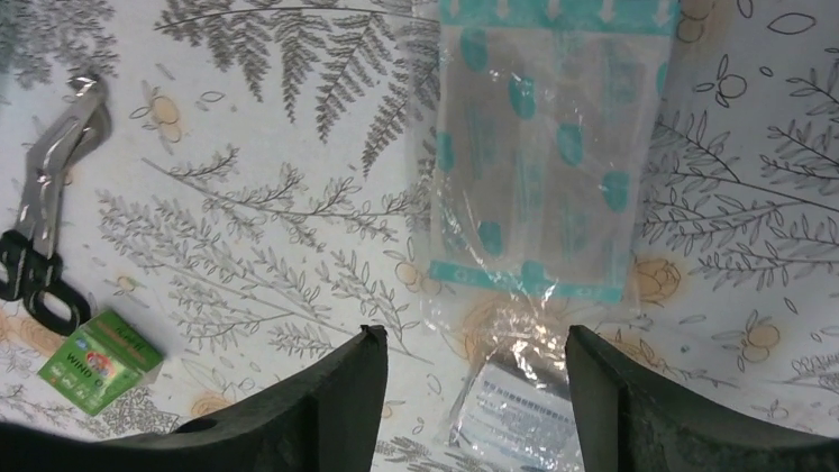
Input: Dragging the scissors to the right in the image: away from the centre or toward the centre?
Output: toward the centre
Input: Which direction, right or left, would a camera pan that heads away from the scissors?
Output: right
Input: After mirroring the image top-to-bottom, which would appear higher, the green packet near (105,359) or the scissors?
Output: the green packet
